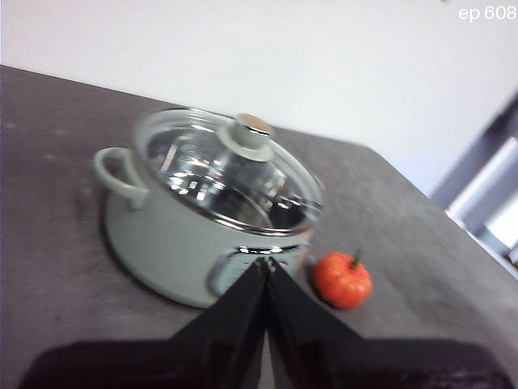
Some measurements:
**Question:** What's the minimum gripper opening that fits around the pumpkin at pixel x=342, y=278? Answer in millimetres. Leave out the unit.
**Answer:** 85

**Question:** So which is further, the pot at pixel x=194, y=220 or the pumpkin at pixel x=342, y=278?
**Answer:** pumpkin

